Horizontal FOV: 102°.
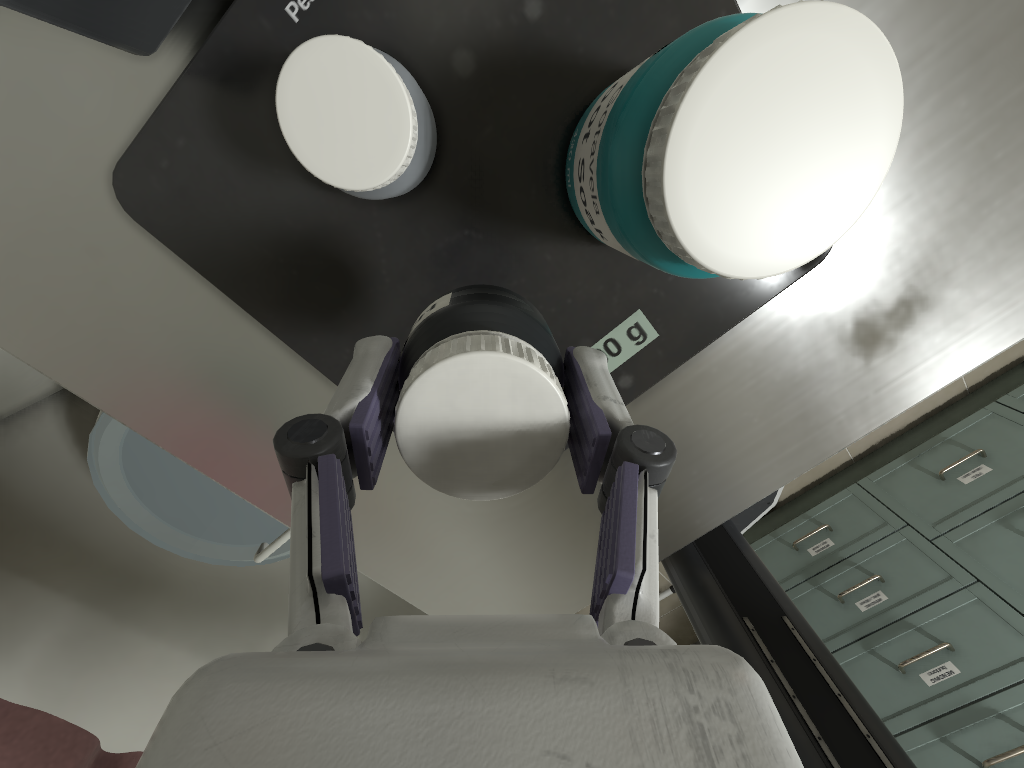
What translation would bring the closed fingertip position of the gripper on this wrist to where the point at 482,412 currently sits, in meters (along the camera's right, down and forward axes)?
(0.002, 0.005, -0.026)

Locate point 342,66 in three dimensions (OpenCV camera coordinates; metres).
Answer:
(-0.062, -0.116, 0.153)

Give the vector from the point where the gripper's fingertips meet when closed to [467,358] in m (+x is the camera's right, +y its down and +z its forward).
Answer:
(-0.001, -0.009, -0.033)

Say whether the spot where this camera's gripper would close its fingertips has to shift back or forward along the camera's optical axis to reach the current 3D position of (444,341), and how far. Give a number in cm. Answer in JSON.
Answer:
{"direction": "back", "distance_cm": 2.0}

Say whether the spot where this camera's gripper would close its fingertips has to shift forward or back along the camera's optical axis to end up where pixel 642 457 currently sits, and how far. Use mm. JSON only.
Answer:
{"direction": "back", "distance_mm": 37}

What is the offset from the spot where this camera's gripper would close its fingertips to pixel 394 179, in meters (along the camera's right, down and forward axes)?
(-0.040, -0.089, 0.041)

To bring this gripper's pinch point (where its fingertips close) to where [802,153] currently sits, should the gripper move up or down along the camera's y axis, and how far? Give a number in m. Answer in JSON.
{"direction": "up", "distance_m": 0.070}

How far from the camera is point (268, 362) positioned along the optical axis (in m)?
0.287

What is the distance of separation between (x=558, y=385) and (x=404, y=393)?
41mm

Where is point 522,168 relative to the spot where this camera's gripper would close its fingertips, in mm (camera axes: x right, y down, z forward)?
(15, -119, 89)

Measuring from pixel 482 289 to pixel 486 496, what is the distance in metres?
0.069

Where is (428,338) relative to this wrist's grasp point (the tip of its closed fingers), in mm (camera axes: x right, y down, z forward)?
(-16, -16, -10)

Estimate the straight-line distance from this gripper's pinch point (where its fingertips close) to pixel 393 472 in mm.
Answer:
227

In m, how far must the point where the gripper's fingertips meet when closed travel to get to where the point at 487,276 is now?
0.131

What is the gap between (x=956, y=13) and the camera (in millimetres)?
230

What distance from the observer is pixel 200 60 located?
0.642 feet

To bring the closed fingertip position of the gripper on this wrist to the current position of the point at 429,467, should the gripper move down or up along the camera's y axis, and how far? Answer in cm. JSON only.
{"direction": "down", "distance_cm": 2.0}

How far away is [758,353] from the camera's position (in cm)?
31.3

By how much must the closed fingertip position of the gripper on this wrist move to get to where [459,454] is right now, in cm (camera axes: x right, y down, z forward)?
(-0.5, 1.7, -2.1)

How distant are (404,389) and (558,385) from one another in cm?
4.1
